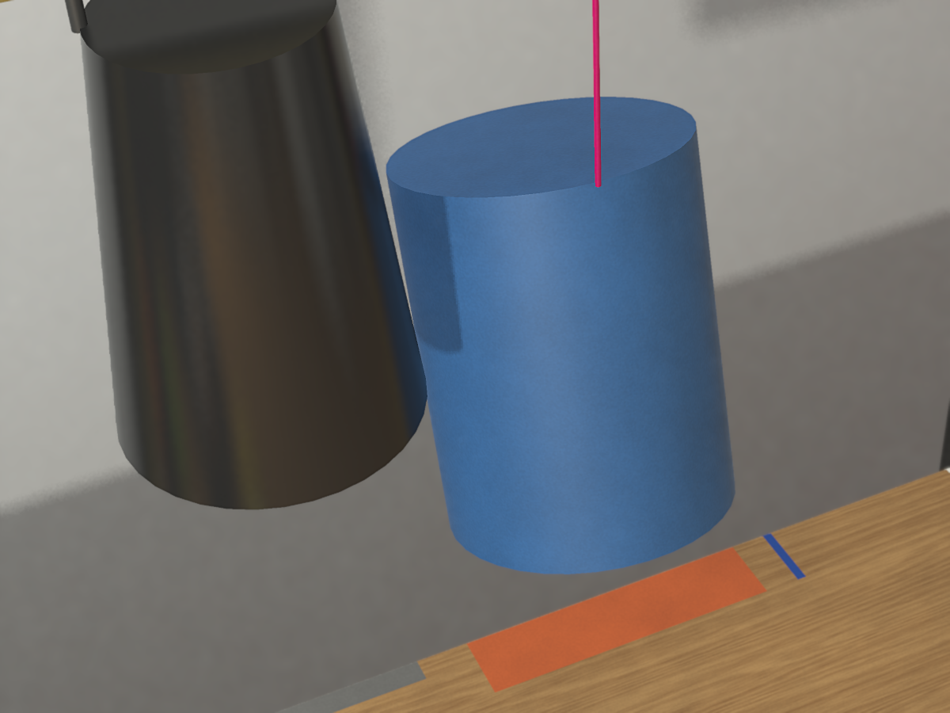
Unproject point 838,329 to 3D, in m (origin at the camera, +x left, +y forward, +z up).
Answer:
(-0.243, 1.196, 0.018)

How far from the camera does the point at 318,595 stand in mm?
1140

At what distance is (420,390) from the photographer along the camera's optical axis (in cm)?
41.2

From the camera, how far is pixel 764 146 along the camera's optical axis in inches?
42.31

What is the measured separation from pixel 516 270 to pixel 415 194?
3.2cm

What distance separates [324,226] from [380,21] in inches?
22.59

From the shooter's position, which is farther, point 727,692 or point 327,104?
point 727,692

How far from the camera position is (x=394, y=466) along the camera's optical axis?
1102 millimetres

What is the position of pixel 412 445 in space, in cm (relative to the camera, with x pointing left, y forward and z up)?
(3.8, 109.9, -5.5)

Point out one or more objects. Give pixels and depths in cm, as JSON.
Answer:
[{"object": "mug", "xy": [567, 331], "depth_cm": 43.4}]

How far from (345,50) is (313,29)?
0.014 meters

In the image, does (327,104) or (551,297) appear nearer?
(327,104)

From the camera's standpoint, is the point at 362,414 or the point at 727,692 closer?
the point at 362,414

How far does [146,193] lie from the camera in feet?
1.162

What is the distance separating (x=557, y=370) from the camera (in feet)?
1.437

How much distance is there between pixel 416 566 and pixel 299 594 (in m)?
0.080

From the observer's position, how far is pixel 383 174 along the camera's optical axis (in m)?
0.974

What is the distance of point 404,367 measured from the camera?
40.1 centimetres
